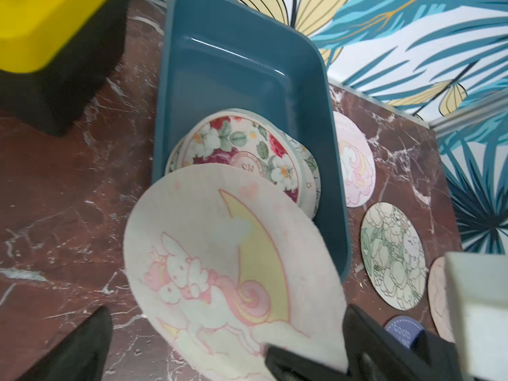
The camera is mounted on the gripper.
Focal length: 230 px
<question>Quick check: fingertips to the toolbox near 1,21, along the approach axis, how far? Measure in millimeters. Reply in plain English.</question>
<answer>The approach-axis offset between the TCP and the toolbox near 1,21 is 77 mm.</answer>
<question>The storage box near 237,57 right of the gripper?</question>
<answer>Yes.</answer>
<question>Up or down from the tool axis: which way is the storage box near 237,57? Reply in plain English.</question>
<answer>In the end effector's frame, pointing straight at the storage box near 237,57 requires the gripper to move up.</answer>
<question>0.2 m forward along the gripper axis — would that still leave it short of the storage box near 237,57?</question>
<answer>Yes.</answer>
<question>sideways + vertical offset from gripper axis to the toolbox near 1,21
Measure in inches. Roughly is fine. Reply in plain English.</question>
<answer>The in-plane displacement from the gripper axis to the toolbox near 1,21 amounts to 4 in left and 4 in up.</answer>
